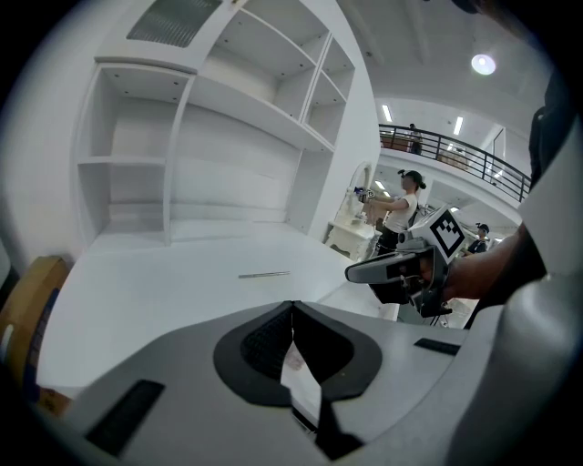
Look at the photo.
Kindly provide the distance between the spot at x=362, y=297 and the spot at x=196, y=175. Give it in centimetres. 93.9 cm
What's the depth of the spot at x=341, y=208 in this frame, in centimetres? 157.1 cm
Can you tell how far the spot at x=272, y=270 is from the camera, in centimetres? 41.3 cm
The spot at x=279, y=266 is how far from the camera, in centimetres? 44.8 cm
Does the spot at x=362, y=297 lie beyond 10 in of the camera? yes
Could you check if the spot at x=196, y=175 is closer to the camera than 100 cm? yes
